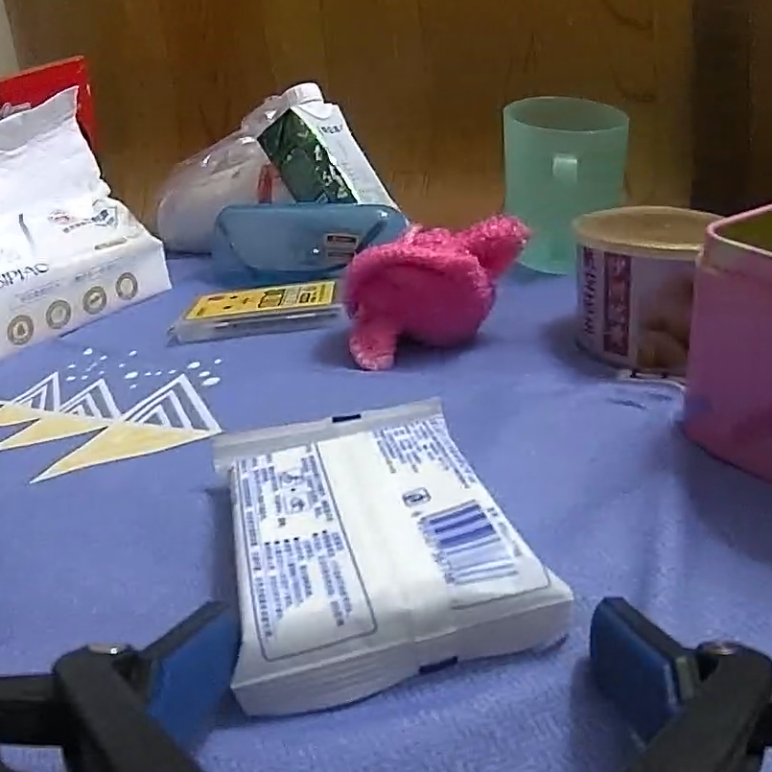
If paper is unrolled rightward across the image from beyond both, which of the flat white tissue pack at 378,538 or the large tissue pack at 42,260 vanishes under it second?

The flat white tissue pack

If the gripper were lined up over the large tissue pack at 42,260 but meant to reach the flat white tissue pack at 378,538, which way should it shift in the image, left or right?

Right

If you moved straight from the lens to each object at the same pace, which trip, to the large tissue pack at 42,260 or the flat white tissue pack at 378,538, would be slower?

The large tissue pack

If you rotated this photo by 180 degrees, would the large tissue pack at 42,260 be the higher of the two, compared with the flat white tissue pack at 378,538?

No

